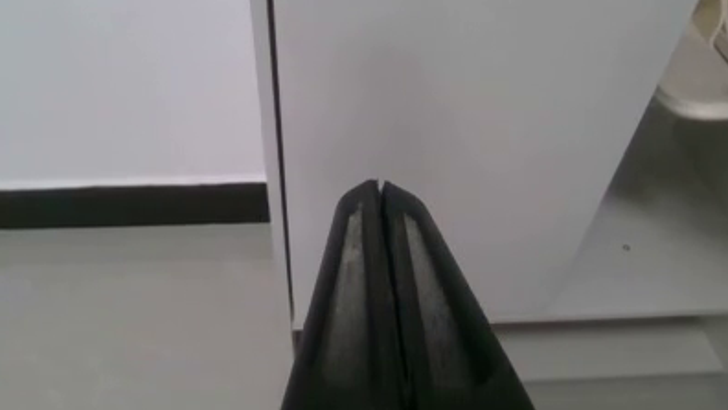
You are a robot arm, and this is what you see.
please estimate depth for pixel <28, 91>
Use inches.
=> ~23.4 inches.
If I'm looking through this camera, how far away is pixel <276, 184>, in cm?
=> ~38.0 centimetres.
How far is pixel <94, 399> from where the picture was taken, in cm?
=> ~58.6 centimetres.
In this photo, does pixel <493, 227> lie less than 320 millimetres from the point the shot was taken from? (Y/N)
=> N.
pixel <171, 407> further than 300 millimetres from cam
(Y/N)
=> Y.
